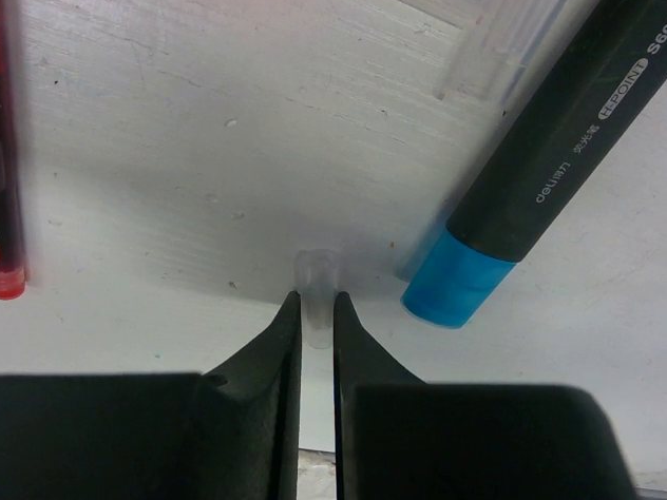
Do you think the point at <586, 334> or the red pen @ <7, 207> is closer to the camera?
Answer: the red pen @ <7, 207>
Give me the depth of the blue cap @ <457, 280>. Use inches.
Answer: 5.0in
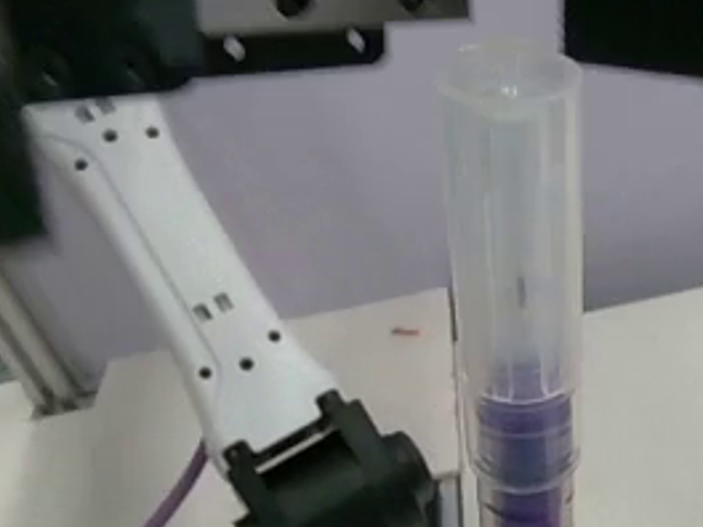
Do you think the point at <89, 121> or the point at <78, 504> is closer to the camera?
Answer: the point at <89, 121>
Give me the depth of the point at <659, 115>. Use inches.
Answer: 27.3in
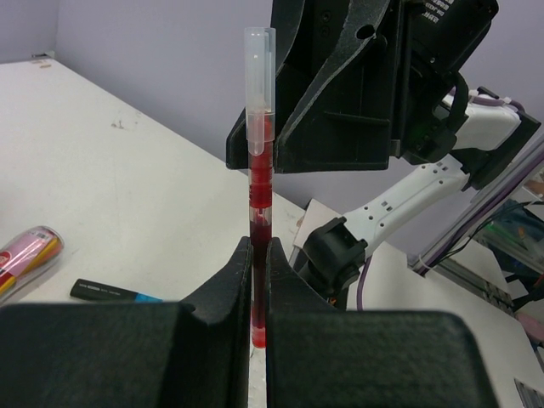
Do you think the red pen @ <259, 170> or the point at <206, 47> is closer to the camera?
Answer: the red pen @ <259, 170>
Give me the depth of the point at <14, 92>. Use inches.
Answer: 24.4in
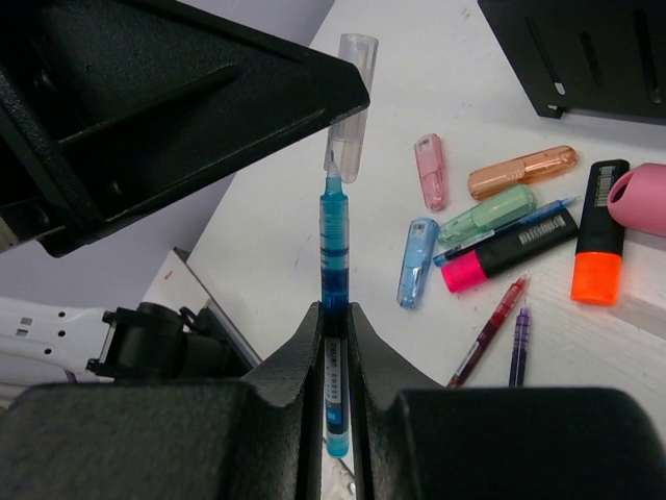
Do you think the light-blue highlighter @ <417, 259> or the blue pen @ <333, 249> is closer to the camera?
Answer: the blue pen
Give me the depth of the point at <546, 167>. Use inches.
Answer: 12.6in
